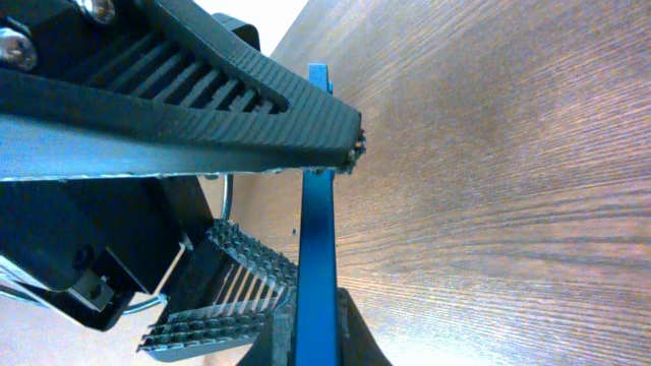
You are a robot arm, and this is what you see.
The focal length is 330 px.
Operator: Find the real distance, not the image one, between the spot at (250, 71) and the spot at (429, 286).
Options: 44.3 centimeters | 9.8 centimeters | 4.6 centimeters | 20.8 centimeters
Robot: 20.8 centimeters
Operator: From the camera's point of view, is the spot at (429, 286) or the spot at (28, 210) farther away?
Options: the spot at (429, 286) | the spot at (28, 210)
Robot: the spot at (429, 286)
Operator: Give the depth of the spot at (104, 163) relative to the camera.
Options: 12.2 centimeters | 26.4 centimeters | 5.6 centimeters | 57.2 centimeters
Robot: 5.6 centimeters
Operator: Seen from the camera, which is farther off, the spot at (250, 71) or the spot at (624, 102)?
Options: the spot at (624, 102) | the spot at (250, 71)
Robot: the spot at (624, 102)
